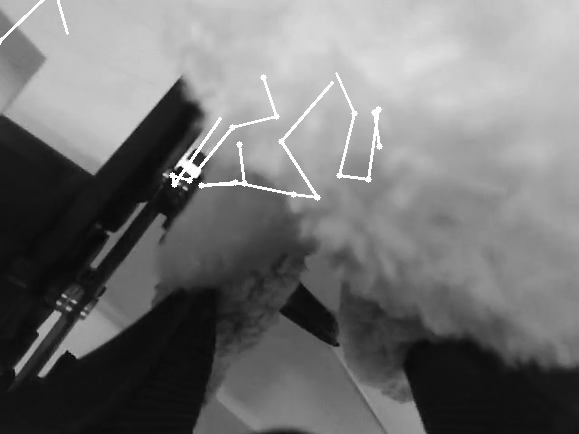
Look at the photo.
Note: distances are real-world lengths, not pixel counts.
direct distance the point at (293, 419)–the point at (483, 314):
16.4 cm
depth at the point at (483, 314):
7.3 cm
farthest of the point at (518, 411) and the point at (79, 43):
the point at (79, 43)
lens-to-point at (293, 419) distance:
21.0 cm
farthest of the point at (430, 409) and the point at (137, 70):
the point at (137, 70)
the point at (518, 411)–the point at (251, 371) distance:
17.9 cm
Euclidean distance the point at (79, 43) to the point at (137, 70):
5.7 cm
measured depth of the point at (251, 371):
22.1 cm
